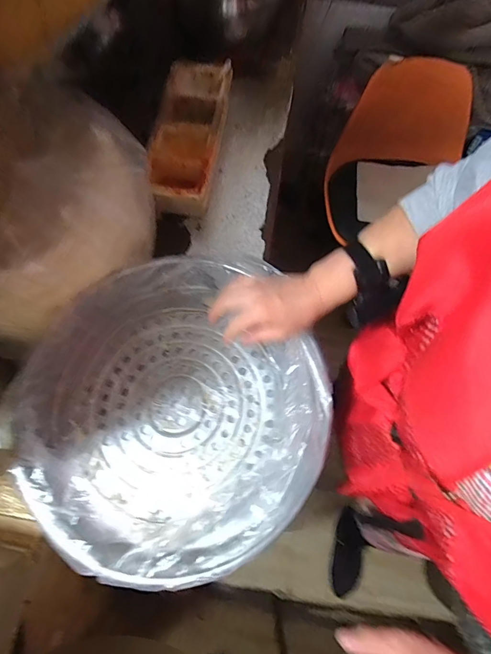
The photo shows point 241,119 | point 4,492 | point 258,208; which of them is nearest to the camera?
point 4,492

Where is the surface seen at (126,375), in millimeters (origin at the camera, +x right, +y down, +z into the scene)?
(-186, 75, 554)

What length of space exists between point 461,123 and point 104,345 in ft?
3.324

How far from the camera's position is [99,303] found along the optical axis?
1.868 feet

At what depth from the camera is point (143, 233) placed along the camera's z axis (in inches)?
21.92

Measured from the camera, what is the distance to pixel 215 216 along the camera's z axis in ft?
2.172

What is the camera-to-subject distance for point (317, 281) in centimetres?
41.3

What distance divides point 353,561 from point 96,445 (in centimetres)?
100.6

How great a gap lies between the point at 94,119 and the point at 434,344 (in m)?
0.507

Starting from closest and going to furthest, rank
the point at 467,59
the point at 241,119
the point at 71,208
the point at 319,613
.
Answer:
the point at 71,208 < the point at 241,119 < the point at 467,59 < the point at 319,613

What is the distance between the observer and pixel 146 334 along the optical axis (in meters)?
0.574

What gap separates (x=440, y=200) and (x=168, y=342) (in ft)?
1.361

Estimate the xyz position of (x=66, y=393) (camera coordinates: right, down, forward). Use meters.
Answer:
(-0.273, 0.102, 0.539)

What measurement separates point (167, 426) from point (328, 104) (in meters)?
0.900

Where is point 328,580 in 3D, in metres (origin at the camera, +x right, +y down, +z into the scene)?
(0.256, 0.787, 1.095)

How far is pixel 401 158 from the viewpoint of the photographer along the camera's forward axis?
39.31 inches

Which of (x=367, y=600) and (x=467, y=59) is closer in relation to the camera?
(x=467, y=59)

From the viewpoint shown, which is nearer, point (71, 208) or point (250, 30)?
point (71, 208)

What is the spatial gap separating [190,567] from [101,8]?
24.37 inches

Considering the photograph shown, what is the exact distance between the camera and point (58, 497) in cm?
42.8

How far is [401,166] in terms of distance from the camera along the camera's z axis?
98.8 cm

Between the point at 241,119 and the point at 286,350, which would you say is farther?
the point at 241,119

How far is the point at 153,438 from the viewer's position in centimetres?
52.1
